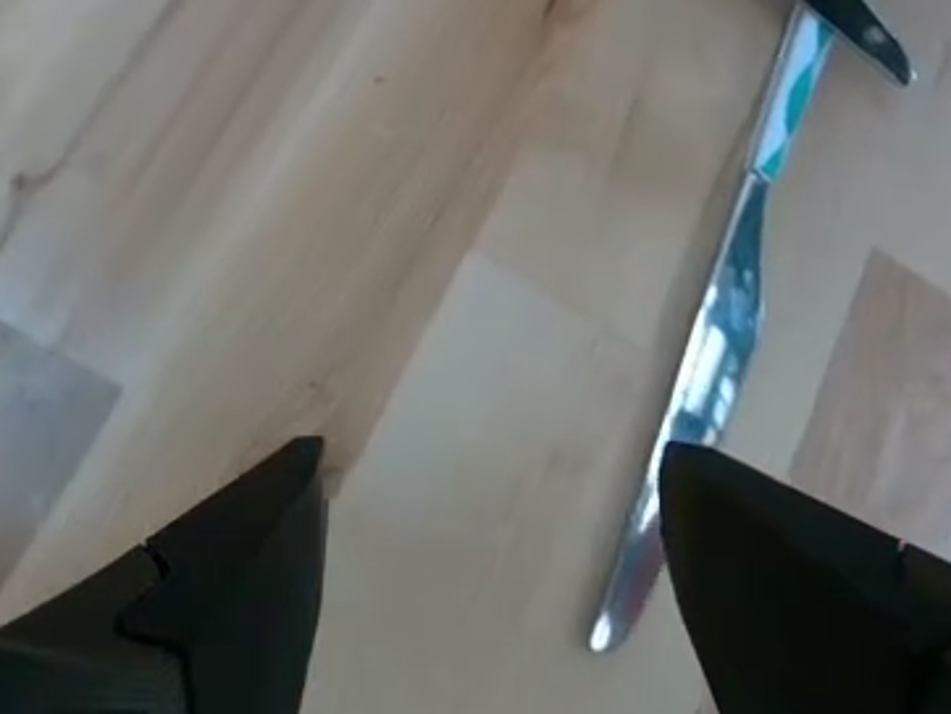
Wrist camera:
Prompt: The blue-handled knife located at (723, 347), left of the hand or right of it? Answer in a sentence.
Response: With respect to the fingers, the blue-handled knife located at (723, 347) is located on the right.

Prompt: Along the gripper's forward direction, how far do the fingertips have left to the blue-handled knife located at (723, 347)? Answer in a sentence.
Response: The remaining forward travel before the fingers are even with the blue-handled knife located at (723, 347) is 7.8 centimeters.

